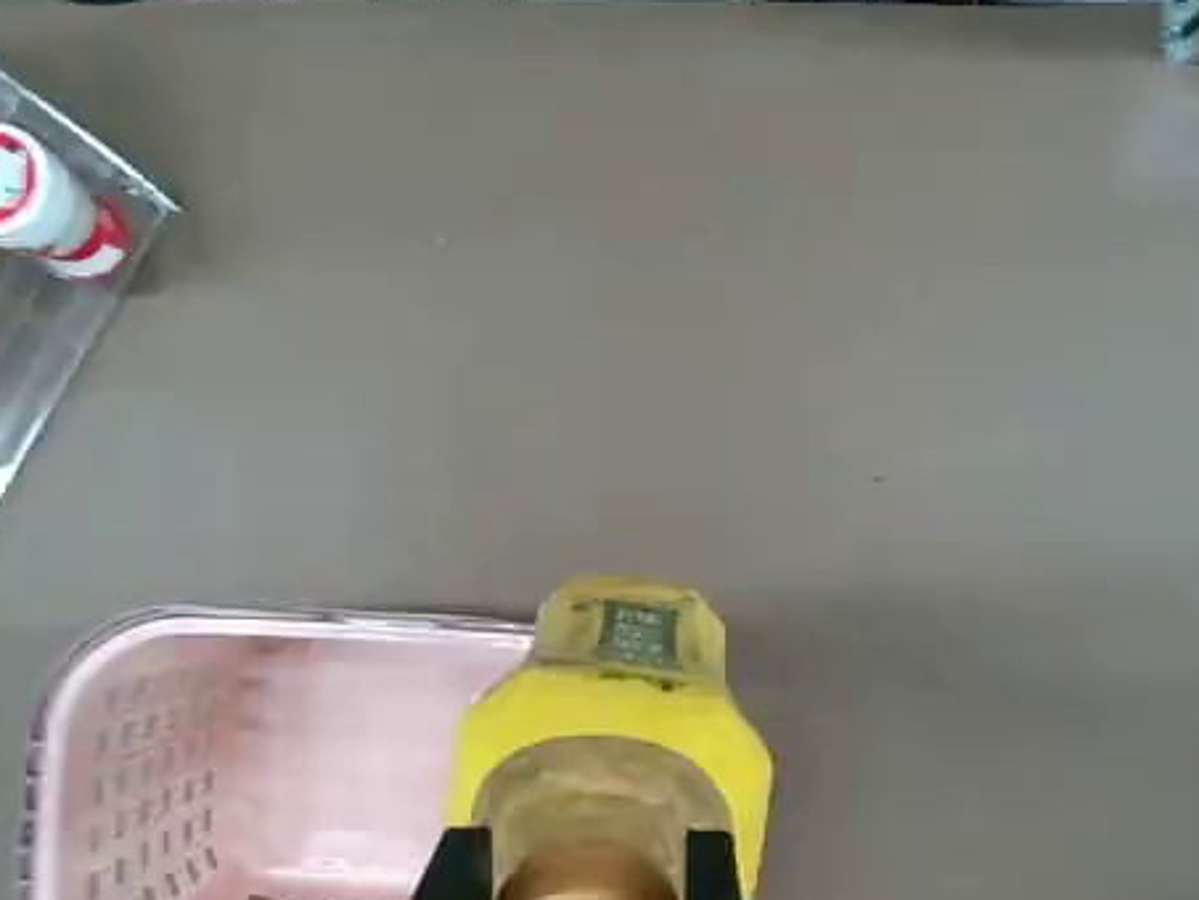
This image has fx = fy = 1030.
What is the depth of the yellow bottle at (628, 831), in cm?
18.5
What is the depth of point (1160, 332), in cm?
65.3
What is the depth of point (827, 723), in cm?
63.8
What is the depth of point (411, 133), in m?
0.617
